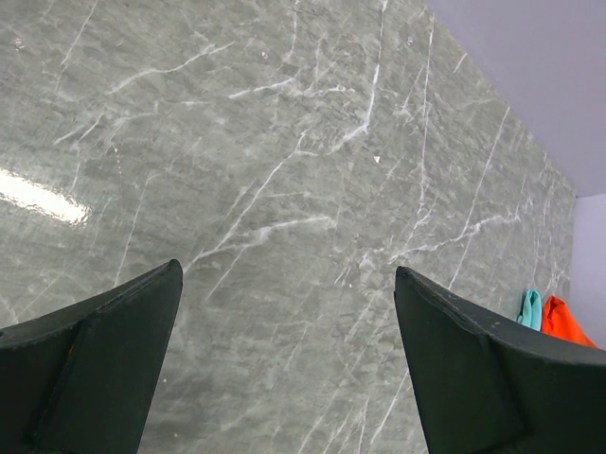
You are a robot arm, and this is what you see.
estimated depth of the point at x=345, y=269: 406 millimeters
Euclidean the point at x=21, y=187–the point at x=345, y=269: 294 millimeters
depth of the point at x=94, y=30: 280 millimeters
the point at x=289, y=76 observed depth: 386 millimeters
the point at x=21, y=187 depth from viewpoint: 245 millimeters
the point at x=237, y=212 depth from viewpoint: 337 millimeters
viewer distance to the point at x=570, y=81: 607 millimeters
the point at x=440, y=319 camera depth: 100 millimeters
